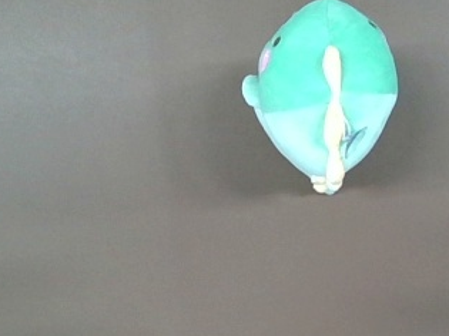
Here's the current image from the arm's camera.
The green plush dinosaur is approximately 0.105 m in width.
